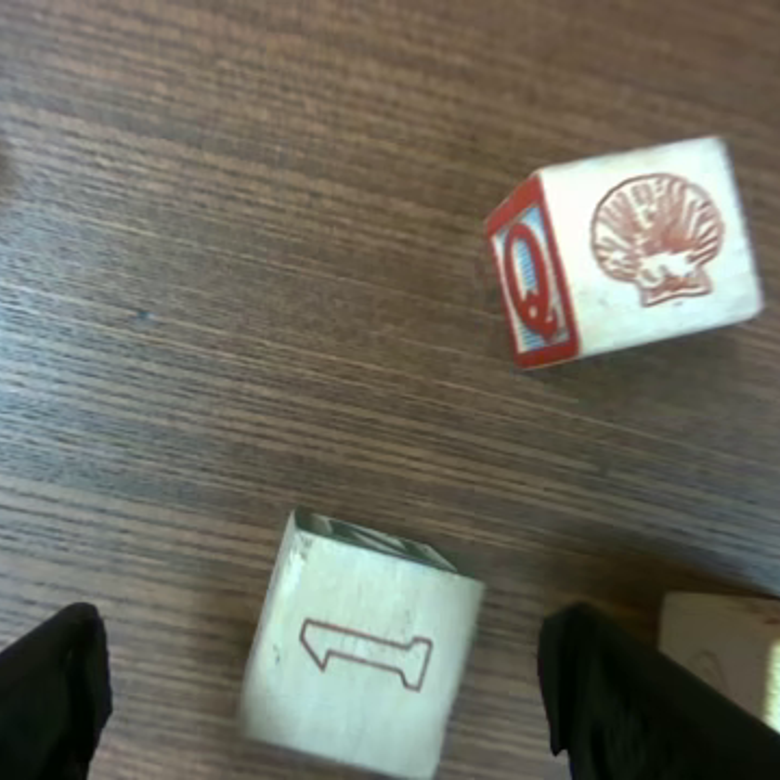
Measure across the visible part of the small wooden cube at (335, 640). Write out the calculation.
Actual span: about 3.1 cm
Endpoints: (260, 619), (460, 675)
Apparent span = sqrt((460 - 260)^2 + (675 - 619)^2) = 208 px
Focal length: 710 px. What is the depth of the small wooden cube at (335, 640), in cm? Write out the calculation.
Distance = focal length * actual span / apparent span = 710 * 3.1 / 208 = 10.6 cm
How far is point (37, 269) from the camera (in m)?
0.13
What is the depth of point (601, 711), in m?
0.08
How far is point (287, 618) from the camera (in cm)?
10.4
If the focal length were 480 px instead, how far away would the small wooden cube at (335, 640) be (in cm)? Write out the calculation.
Distance = focal length * actual span / apparent span = 480 * 3.1 / 208 = 7.2 cm
